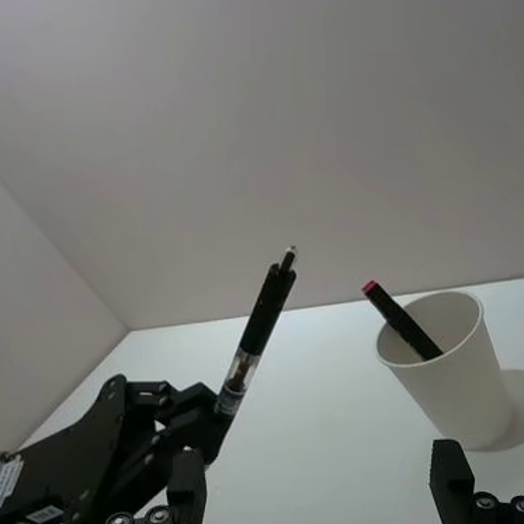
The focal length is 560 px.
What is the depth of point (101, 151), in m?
0.774
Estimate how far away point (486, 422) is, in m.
0.434
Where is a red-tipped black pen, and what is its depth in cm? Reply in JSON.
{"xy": [396, 316], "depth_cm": 44.6}
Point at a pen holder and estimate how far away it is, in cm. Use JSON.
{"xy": [455, 387], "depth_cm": 40.5}
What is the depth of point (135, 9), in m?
0.595
